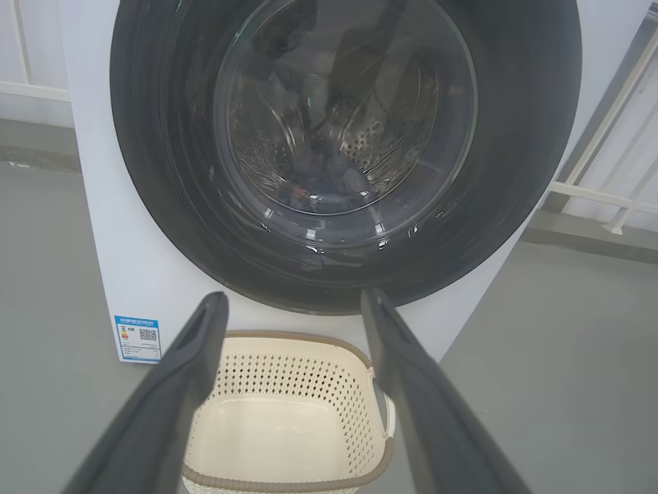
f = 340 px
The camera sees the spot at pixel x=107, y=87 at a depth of 33.4 centimetres.
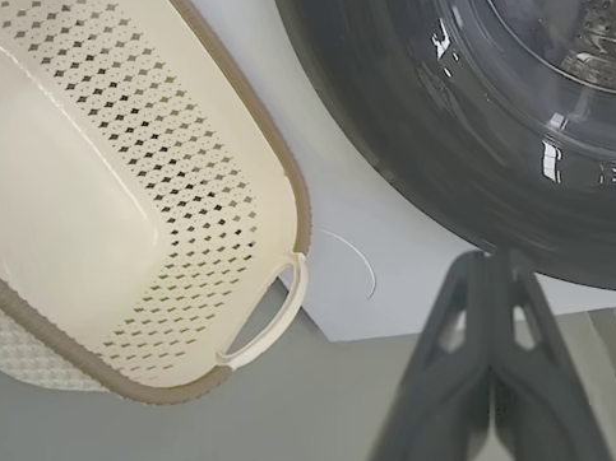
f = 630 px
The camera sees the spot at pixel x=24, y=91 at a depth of 53.3 centimetres.
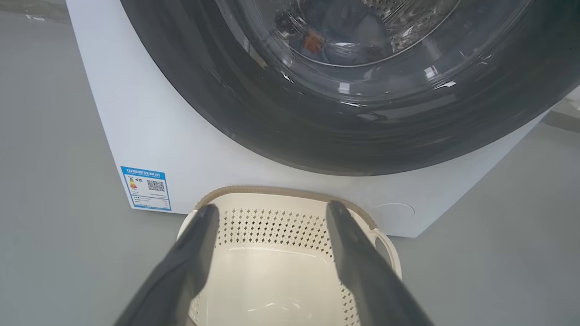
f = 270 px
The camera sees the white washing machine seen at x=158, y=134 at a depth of 36.0 centimetres.
